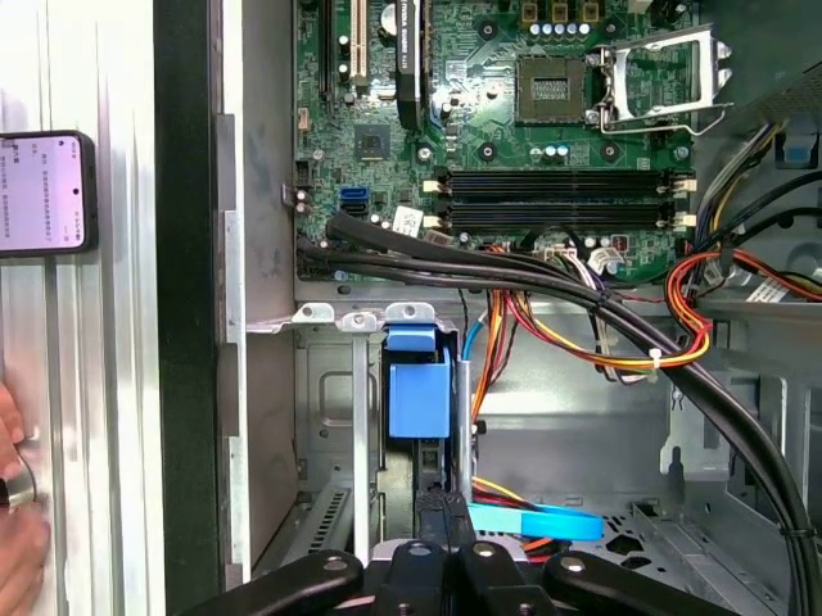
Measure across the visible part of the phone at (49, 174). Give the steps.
Real size ≈ 8.0 cm
Edge pixels: (49, 131), (49, 254)
Size in the image = 254 − 131 = 123 px
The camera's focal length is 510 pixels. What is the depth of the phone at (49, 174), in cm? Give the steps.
Depth = focal length × real size / size in the image = 510 × 8.0 / 123 = 33.2 cm
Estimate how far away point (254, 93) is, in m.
0.257
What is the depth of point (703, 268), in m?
0.294
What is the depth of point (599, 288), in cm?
26.7
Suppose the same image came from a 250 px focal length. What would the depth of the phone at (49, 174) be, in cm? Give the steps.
Depth = focal length × real size / size in the image = 250 × 8.0 / 123 = 16.3 cm
